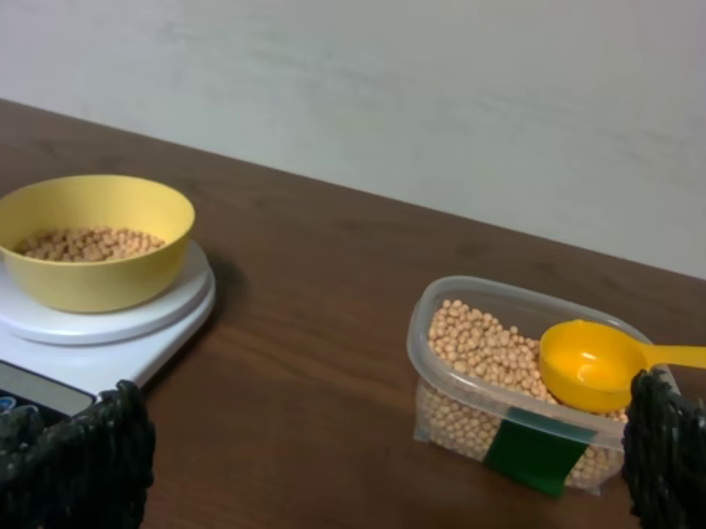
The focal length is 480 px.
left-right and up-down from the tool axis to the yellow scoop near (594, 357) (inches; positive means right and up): (6, -5)
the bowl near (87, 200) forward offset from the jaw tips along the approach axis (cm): 25
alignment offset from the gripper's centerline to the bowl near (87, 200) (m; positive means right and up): (-0.21, -0.03)
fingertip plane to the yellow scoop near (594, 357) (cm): 19
